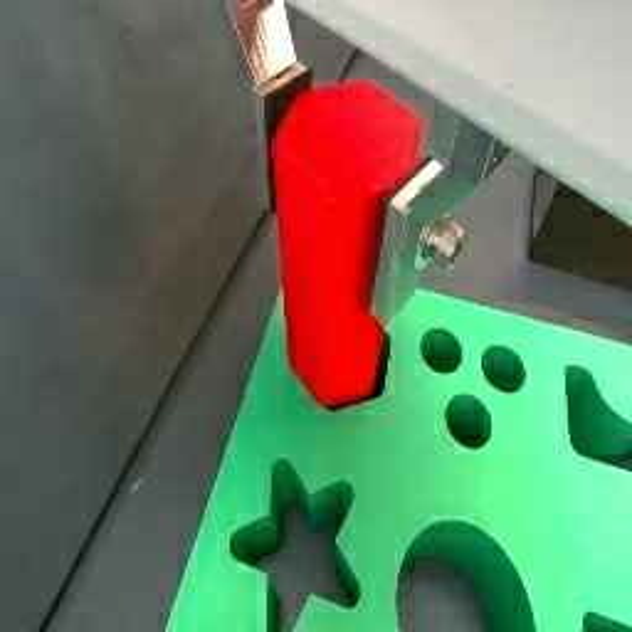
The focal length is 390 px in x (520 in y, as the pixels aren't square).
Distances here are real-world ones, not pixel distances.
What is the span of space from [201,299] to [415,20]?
226mm

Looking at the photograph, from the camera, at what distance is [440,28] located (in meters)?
0.07

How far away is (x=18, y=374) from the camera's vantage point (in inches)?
7.83

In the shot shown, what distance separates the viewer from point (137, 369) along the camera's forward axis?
240 millimetres

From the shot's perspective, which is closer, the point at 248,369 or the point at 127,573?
the point at 127,573

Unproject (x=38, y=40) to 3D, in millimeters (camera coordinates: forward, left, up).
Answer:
(226, 159, 123)

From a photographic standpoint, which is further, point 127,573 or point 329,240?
point 127,573

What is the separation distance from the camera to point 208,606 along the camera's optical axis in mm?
155

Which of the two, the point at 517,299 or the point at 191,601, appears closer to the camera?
the point at 191,601

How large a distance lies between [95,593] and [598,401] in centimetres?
27.1

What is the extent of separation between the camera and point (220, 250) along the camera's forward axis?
0.956 ft

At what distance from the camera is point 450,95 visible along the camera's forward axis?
72 millimetres

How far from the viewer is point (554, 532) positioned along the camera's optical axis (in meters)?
0.16

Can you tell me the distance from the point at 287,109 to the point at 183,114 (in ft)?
0.60

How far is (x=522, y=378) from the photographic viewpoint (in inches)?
7.89

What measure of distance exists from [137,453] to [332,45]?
359mm

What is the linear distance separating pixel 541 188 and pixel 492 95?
1.021ft

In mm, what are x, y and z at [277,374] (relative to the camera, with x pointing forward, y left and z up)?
(204, 16, -22)

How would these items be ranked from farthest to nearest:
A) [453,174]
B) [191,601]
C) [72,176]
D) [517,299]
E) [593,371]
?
[517,299]
[72,176]
[593,371]
[191,601]
[453,174]

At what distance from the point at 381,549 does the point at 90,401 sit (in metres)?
0.17

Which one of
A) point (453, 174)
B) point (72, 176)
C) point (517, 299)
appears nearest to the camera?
point (453, 174)

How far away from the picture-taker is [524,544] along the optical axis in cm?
16.0

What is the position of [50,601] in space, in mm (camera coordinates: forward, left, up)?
(197, 133, -109)
